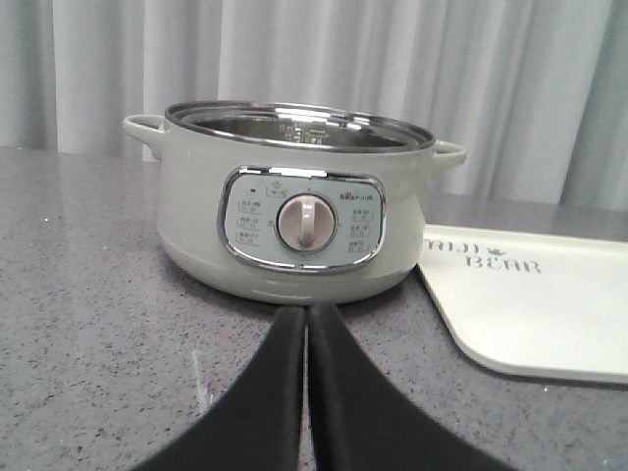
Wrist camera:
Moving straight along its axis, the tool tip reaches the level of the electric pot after 20.4 cm.
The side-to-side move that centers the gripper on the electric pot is 0.3 cm to the left.
